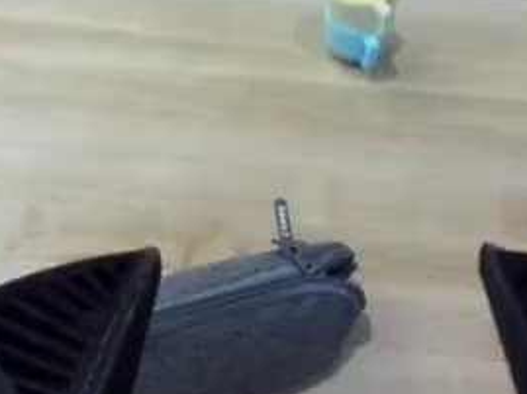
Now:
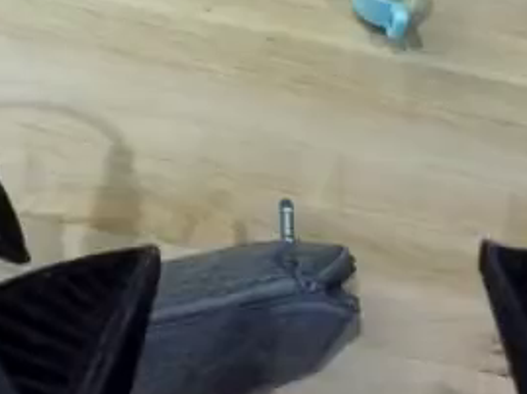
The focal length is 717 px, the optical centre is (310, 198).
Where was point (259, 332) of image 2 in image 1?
[265, 319]
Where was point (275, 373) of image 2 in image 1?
[287, 373]
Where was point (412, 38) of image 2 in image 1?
[387, 68]
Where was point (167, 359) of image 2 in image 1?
[175, 353]
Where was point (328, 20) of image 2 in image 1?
[305, 62]
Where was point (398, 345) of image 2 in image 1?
[411, 344]
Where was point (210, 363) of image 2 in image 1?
[219, 356]
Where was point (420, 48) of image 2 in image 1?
[396, 76]
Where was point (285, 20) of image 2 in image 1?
[265, 66]
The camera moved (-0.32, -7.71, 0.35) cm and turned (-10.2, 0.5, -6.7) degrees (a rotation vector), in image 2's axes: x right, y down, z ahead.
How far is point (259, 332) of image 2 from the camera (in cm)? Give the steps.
Same point in image 1: (265, 319)
Lens distortion: small
Corrected for the turn = (265, 319) rotated by (10.2, -0.5, 6.7) degrees = (253, 184)
Parallax in y = 184 − 332 = -148 px
Pixels from centre = 184 − 198 = -14 px
Depth = (focal length × move down − pixels from centre × move ahead) / parallax = (717 × (-7.71) − (-14) × 0.35) / (-148) = (-5528.07 − (-4.9)) / (-148) = -5523.17 / (-148) = 37.3 cm
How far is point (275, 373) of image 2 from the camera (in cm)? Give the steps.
Same point in image 1: (287, 373)
Lens distortion: small
Corrected for the turn = (287, 373) rotated by (10.2, -0.5, 6.7) degrees = (269, 238)
Parallax in y = 238 − 373 = -135 px
Pixels from centre = 238 − 198 = 40 px
Depth = (focal length × move down − pixels from centre × move ahead) / parallax = (717 × (-7.71) − 40 × 0.35) / (-135) = (-5528.07 − 14) / (-135) = -5542.07 / (-135) = 41.1 cm
